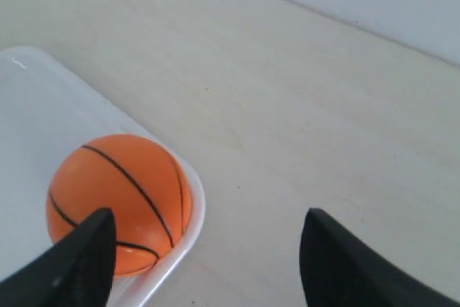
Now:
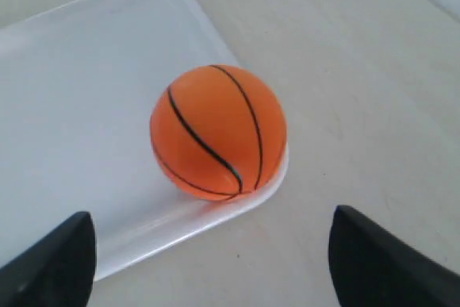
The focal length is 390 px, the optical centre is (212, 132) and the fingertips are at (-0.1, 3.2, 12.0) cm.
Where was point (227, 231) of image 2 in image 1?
[174, 283]
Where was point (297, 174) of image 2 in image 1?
[216, 197]
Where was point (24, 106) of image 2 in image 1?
out of view
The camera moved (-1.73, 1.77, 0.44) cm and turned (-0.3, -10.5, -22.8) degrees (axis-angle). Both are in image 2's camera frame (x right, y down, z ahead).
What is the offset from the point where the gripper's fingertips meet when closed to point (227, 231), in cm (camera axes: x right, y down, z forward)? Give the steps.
In image 1: (174, 283)
Lens distortion: small
Corrected for the turn = (174, 283) rotated by (0.3, 10.5, 22.8) degrees = (189, 266)
Parallax in x = 189 - 227 = -38 px
Pixels from centre = 189 - 212 = -23 px
Depth = (focal length * move right - pixels from centre * move ahead) / parallax = (390 * (-1.73) - (-23) * 0.44) / (-38) = (-674.7 - (-10.12)) / (-38) = -664.58 / (-38) = 17.5 cm
Right of the camera = (x - centre x) * depth / focal length = (227 - 212) * 17.5 / 390 = 0.7 cm
Down from the camera = (y - centre y) * depth / focal length = (231 - 132) * 17.5 / 390 = 4.4 cm
Offset = (right, down, depth) - fingertips = (0.7, 4.4, 17.5) - (-0.1, 3.2, 12.0) = (0.8, 1.2, 5.5) cm
Between the fingers? no
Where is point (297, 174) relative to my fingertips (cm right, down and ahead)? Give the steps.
In image 1: (216, 197)
Lens distortion: small
Corrected for the turn = (216, 197) rotated by (0.3, 10.5, 22.8) degrees = (261, 206)
Parallax in x = 261 - 297 = -36 px
Pixels from centre = 261 - 212 = 49 px
Depth = (focal length * move right - pixels from centre * move ahead) / parallax = (390 * (-1.73) - 49 * 0.44) / (-36) = (-674.7 - 21.56) / (-36) = -696.26 / (-36) = 19.3 cm
Right of the camera = (x - centre x) * depth / focal length = (297 - 212) * 19.3 / 390 = 4.2 cm
Down from the camera = (y - centre y) * depth / focal length = (174 - 132) * 19.3 / 390 = 2.1 cm
Offset = (right, down, depth) - fingertips = (4.2, 2.1, 19.3) - (-0.1, 3.2, 12.0) = (4.3, -1.1, 7.3) cm
Between the fingers? no
